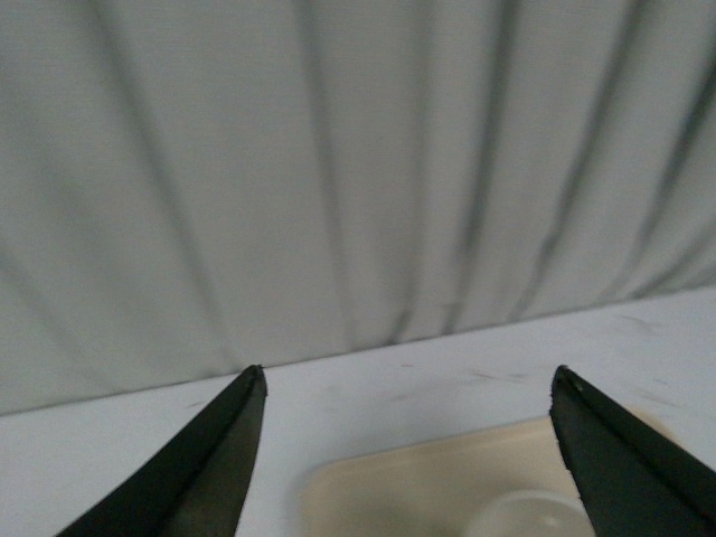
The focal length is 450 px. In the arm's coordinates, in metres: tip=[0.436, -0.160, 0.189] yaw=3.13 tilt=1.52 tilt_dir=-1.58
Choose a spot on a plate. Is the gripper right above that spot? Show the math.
Plate: at (425, 487)
Where the gripper would land: below the image
Offset right in the image ≈ 0.035 m
Offset up in the image ≈ 0.126 m
Image right, in the arm's axes = (cos(yaw), sin(yaw)) = (cos(3.13), sin(3.13)) = (-1.000, 0.012)
Image up, in the arm's axes = (-sin(yaw), cos(yaw)) = (-0.012, -1.000)
Move = offset right · image right + offset up · image up = 0.035 · (-1.000, 0.012) + 0.126 · (-0.012, -1.000) = (-0.037, -0.126) m
Goal = tip + move = (0.436, -0.160) + (-0.037, -0.126) = (0.399, -0.286) m
Distance to move = √((-0.037)² + (-0.126)²) = 0.131 m
Lined up (within 0.02 m)? 0.131 ≥ 0.02, so no
